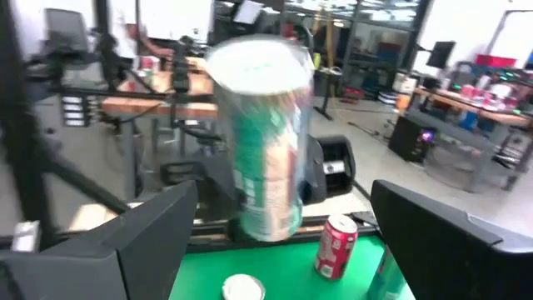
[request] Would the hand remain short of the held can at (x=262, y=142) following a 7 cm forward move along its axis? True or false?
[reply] False
